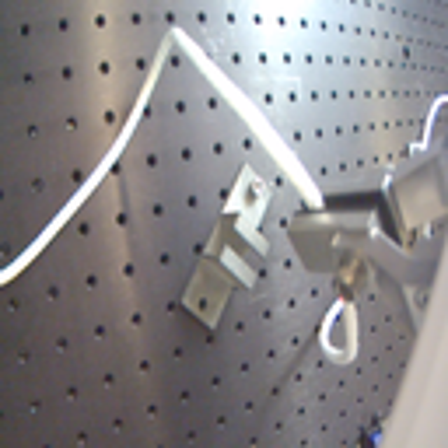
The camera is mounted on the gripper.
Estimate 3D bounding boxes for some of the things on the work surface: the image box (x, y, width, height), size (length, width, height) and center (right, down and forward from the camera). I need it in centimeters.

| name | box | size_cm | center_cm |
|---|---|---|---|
| metal bracket | [182, 164, 91, 165] | [8.7, 3.1, 2.9] | [0.8, 1.1, 24.8] |

